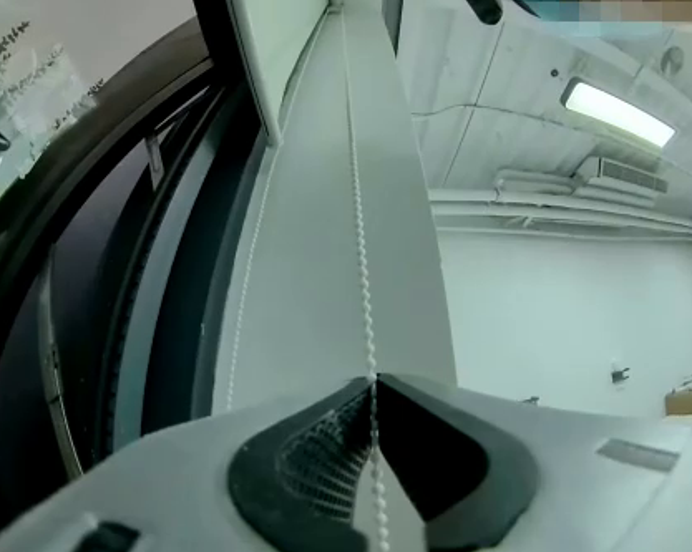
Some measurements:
| the surface at (x=365, y=194) / the surface at (x=473, y=290) distance | 1741 millimetres. |
| camera distance the surface at (x=473, y=290) minus the surface at (x=457, y=110) | 441 millimetres. |
| extra camera distance the surface at (x=365, y=194) compared to the surface at (x=141, y=269) | 119 millimetres. |
| more distant: the surface at (x=591, y=276) or the surface at (x=264, y=365) | The surface at (x=591, y=276). |
| camera range to the surface at (x=284, y=332) | 238 millimetres. |
| the surface at (x=141, y=269)–the surface at (x=264, y=365) distance | 137 millimetres. |
| the surface at (x=457, y=110) / the surface at (x=591, y=276) distance | 1962 millimetres. |
